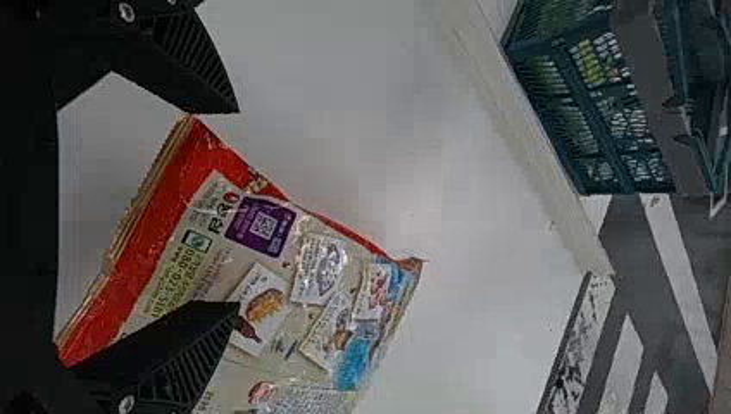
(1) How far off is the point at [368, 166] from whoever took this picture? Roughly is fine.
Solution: About 33 centimeters
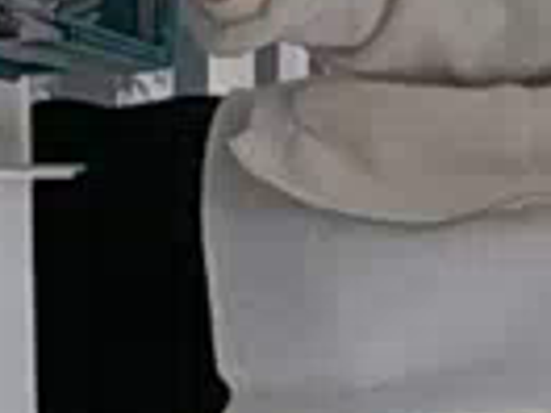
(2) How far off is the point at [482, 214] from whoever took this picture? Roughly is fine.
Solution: About 76 centimeters
